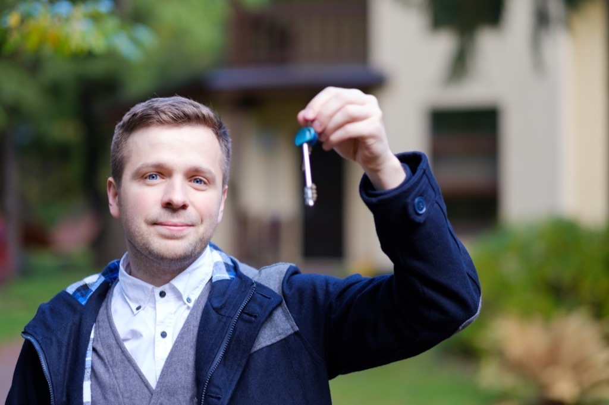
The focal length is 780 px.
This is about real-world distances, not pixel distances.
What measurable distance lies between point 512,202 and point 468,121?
1.52 meters

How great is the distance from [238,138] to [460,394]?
25.1ft

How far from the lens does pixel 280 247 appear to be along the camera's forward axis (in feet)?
43.7

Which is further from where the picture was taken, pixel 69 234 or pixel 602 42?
pixel 69 234

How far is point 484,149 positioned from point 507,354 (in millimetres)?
6816

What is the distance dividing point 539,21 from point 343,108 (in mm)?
5331

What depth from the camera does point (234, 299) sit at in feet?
6.28

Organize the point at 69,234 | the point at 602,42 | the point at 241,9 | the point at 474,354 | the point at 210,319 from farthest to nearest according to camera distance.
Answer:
1. the point at 69,234
2. the point at 241,9
3. the point at 602,42
4. the point at 474,354
5. the point at 210,319

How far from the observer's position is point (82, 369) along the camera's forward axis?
6.14 ft

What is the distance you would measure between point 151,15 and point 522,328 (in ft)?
36.5

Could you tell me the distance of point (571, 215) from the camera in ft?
32.7

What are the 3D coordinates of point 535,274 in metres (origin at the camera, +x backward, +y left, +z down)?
(-7.75, -2.30, 0.71)

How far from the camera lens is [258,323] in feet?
6.15

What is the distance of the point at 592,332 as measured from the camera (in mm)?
6469

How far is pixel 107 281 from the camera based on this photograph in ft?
6.91

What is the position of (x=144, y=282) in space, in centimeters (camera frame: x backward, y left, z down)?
(-199, 41, 21)

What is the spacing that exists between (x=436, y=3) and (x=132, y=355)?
4.90m

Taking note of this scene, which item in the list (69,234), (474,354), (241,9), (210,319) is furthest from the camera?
(69,234)

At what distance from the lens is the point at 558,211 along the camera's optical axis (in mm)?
11844

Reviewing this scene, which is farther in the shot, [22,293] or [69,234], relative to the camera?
[69,234]

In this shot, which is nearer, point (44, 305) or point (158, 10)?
point (44, 305)

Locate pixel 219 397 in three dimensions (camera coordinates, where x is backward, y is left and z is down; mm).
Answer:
(-1776, 194, 447)

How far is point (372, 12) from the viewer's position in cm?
1309
